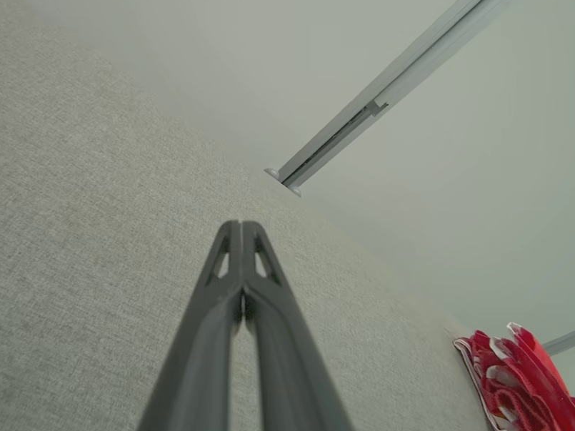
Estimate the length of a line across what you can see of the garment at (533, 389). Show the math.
Physical span ≈ 9.1 cm
Edges: (484, 411), (561, 377)
Apparent span = √((561 - 484)² + (411 - 377)²) = 84 px
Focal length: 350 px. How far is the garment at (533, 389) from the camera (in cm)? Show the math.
Distance from the camera = focal length × physical span / apparent span = 350 × 9.1 / 84 = 37.9 cm
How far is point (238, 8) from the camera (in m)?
0.62
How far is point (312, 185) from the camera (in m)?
0.83
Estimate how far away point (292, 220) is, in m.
0.40
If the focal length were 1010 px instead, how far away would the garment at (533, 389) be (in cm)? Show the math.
Distance from the camera = focal length × physical span / apparent span = 1010 × 9.1 / 84 = 109.4 cm
